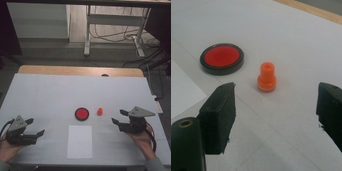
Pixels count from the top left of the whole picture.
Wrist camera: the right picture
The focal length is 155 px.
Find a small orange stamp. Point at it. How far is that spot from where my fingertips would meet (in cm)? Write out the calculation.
Where the fingertips would meet: pixel (274, 94), depth ≈ 11.2 cm
Small orange stamp: pixel (266, 77), depth ≈ 19.7 cm
Ahead = object depth − fingertip depth = 19.7 − 11.2 = 8.5 cm
Right of the fingertips ≈ -0.4 cm
Down from the fingertips ≈ -1.7 cm
Straight-line distance = √(ahead² + right² + down²) = √(8.5² + (-0.4)² + (-1.7)²) = 8.7 cm
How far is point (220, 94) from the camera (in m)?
0.085
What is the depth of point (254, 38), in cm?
30.9
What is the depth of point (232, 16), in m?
0.372
